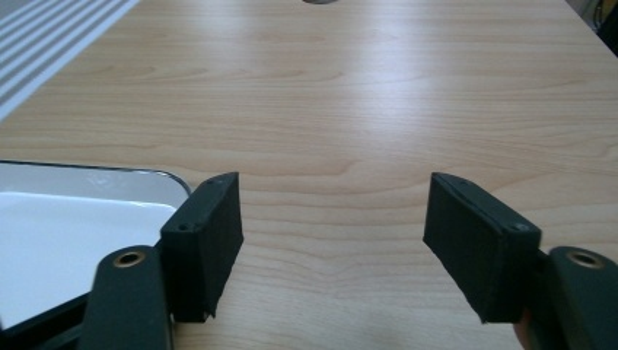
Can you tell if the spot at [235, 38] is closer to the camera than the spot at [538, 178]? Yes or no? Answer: No
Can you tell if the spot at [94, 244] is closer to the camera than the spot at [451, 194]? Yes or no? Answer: No
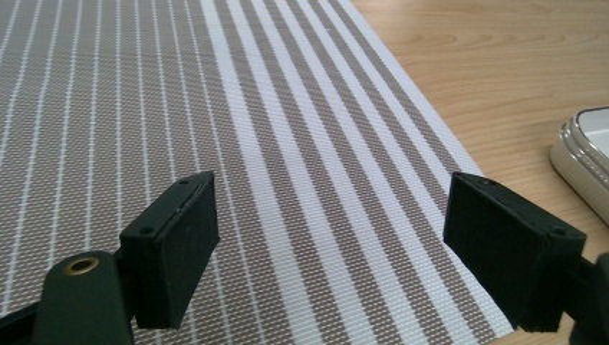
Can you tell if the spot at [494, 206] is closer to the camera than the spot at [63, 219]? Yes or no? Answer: Yes
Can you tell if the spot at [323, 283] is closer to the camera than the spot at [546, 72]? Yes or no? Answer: Yes
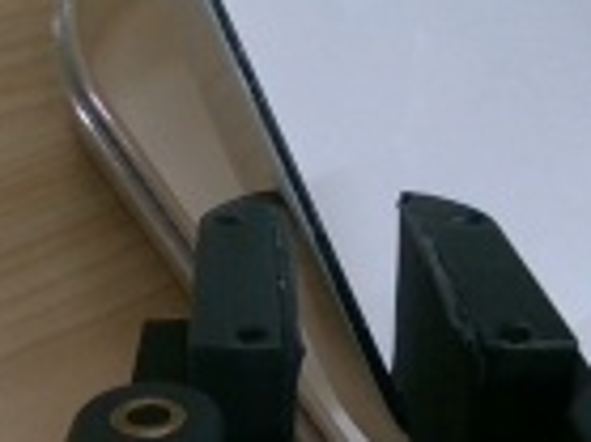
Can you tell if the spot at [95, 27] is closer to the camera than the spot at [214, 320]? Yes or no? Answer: No
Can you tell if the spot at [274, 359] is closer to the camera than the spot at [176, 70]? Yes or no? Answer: Yes
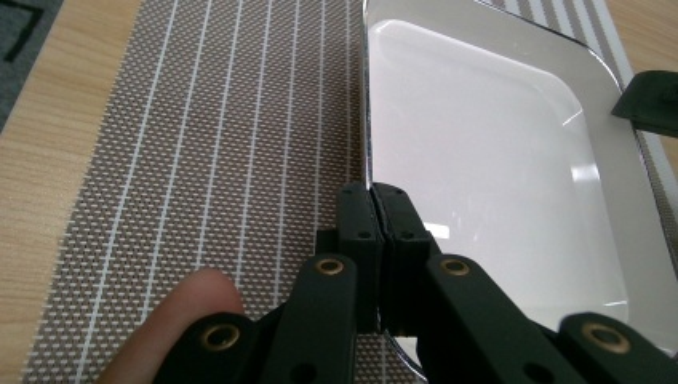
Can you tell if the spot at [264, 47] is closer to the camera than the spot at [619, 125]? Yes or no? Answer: Yes
